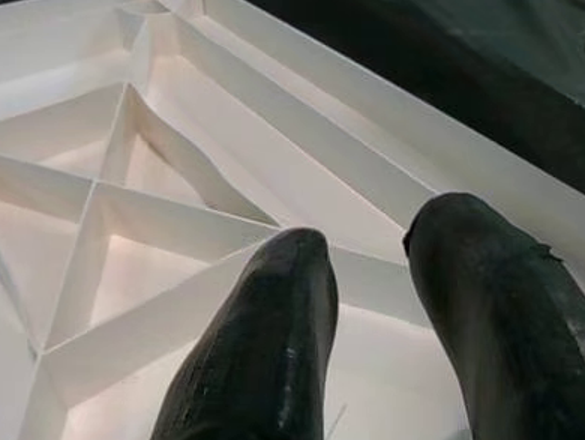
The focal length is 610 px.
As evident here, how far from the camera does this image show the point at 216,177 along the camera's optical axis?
28.7 cm

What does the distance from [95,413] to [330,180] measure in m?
0.14

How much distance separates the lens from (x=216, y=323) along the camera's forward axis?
76mm

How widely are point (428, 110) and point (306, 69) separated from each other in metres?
0.09

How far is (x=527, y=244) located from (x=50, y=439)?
0.553 feet

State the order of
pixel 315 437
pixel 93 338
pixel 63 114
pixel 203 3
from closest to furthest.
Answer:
1. pixel 315 437
2. pixel 93 338
3. pixel 63 114
4. pixel 203 3

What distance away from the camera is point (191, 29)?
0.38 m

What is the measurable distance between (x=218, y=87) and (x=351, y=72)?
0.08 metres

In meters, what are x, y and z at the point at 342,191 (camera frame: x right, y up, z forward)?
(0.023, 0.013, 0.282)

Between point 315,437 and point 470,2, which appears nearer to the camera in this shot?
point 315,437

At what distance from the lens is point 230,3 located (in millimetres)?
409

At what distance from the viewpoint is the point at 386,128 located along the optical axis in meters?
0.33

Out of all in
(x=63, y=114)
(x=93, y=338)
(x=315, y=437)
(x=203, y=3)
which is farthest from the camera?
(x=203, y=3)

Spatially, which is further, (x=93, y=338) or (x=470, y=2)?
(x=470, y=2)

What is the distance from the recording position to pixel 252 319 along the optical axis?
7.3cm

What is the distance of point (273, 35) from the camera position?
382mm

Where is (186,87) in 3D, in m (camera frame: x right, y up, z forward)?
(-0.063, 0.079, 0.365)

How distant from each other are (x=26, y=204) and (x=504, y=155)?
8.43 inches

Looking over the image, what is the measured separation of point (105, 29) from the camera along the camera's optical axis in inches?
15.34

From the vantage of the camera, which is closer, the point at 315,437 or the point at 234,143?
the point at 315,437

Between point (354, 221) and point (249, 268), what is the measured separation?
7.15 inches

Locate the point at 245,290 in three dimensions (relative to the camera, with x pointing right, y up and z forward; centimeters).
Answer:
(-0.6, -0.9, 8.0)

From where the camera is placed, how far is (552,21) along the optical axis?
1.418ft
